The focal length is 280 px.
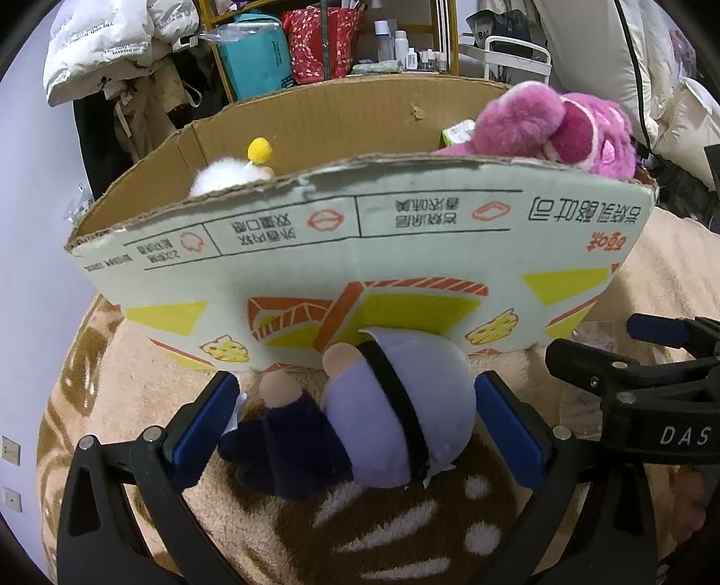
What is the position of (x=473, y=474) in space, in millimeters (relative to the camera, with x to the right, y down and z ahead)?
(57, 88, 104)

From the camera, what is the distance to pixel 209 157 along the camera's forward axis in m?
0.174

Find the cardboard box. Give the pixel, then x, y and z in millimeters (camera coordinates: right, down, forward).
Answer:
(360, 252), at (1, -11, 73)

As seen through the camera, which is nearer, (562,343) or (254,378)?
(562,343)

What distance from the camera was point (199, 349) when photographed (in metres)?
0.122

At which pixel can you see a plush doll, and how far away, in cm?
(387, 418), 6.7 cm

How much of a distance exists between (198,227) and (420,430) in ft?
0.263

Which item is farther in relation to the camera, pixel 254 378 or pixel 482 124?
pixel 254 378

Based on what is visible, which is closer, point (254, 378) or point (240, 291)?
point (240, 291)

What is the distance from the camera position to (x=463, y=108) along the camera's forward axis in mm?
153

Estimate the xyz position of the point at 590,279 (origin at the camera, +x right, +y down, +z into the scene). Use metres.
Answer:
(0.097, -0.006, 0.085)

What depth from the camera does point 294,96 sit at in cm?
14.9

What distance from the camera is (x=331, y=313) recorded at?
0.318 ft

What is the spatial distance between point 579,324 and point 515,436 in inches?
4.63

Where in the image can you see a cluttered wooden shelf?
[323,41]

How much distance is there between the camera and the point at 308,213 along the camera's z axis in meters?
0.062

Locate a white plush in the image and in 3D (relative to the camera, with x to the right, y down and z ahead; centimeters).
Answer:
(225, 173), at (-7.8, -7.2, 14.2)

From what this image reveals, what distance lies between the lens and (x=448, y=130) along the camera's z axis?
0.162 meters

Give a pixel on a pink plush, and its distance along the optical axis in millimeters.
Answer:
(553, 126), 58 millimeters

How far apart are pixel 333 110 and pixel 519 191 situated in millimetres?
152

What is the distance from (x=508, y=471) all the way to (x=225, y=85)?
0.970m

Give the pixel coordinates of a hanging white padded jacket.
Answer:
(112, 41)

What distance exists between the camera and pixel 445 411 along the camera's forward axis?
7.2 cm
